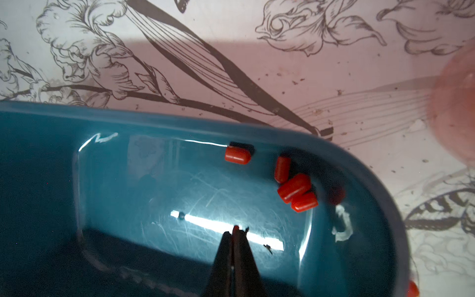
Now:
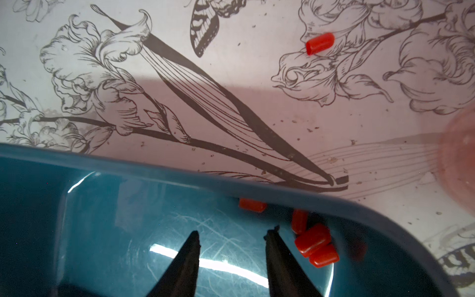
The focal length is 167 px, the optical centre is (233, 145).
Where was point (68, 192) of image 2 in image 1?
[79, 151]
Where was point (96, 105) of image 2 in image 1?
[92, 72]
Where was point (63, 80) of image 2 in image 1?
[60, 49]
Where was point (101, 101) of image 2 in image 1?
[96, 67]
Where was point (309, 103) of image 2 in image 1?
[295, 53]
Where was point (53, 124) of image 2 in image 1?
[59, 93]
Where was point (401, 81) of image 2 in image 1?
[397, 20]
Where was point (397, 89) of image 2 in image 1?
[391, 30]
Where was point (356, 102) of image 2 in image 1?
[344, 48]
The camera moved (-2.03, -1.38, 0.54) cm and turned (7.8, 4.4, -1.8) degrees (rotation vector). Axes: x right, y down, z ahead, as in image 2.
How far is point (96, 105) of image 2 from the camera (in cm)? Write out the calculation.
Same point in image 1: (92, 72)
Lens distortion: small
Corrected for the turn = (92, 72) rotated by (-7.8, -4.4, 1.8) degrees = (79, 89)
Disparity in x = 79 - 96 = -17 px
Pixels from centre = 79 - 233 = -154 px
Depth = (focal length * move right - pixels from centre * move ahead) / disparity = (167 * (-2.03) - (-154) * 0.54) / (-17) = (-339.01 - (-83.16)) / (-17) = -255.85 / (-17) = 15.0 cm
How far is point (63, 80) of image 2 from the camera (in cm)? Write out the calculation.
Same point in image 1: (60, 49)
Lens distortion: small, but non-square pixels can throw off triangulation
Estimated depth: about 14.9 cm
